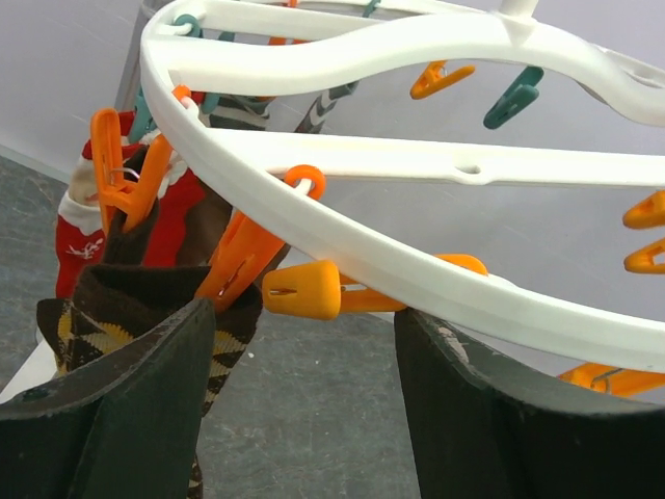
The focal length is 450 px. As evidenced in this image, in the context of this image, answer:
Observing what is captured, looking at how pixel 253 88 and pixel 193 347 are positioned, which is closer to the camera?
pixel 193 347

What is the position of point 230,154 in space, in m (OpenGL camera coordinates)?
(-0.031, 0.029, -0.135)

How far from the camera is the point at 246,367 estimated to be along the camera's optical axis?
56.0 cm

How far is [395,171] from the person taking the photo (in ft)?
0.522

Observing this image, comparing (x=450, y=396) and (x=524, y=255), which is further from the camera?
(x=524, y=255)

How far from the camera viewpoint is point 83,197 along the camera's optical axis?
25.6 centimetres

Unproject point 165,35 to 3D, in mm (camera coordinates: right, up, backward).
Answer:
(-69, 88, -181)

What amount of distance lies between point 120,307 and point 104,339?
1.6 centimetres

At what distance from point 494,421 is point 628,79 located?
0.252 m

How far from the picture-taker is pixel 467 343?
0.102 meters

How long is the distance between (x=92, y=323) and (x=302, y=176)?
4.23 inches

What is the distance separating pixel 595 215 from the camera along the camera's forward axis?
62.5 centimetres

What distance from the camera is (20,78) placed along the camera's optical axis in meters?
0.522

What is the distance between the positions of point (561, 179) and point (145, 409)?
16.9 centimetres

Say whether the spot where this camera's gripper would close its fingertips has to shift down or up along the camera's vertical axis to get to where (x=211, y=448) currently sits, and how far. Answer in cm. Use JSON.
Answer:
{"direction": "down", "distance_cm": 19.7}

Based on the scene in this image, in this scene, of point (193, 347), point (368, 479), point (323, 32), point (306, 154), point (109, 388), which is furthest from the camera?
point (368, 479)

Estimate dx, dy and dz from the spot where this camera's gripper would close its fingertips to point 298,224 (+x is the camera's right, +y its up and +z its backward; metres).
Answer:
(0.000, 0.026, 0.020)

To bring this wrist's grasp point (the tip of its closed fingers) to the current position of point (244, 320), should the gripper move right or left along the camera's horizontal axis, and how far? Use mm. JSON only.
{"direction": "left", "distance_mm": 26}

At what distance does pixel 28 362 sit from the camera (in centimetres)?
41.9

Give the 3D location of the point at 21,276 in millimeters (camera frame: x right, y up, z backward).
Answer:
(-349, -30, -482)

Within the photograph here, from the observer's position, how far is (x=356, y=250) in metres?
0.125

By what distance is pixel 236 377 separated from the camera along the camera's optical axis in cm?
54.5

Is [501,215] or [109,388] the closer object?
[109,388]

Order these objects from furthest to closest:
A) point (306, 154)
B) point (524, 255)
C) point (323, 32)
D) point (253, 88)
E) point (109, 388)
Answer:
point (524, 255) → point (323, 32) → point (253, 88) → point (306, 154) → point (109, 388)

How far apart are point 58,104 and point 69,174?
9.8 cm

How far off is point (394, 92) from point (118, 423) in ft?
1.695

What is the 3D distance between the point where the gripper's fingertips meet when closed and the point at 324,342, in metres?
0.518
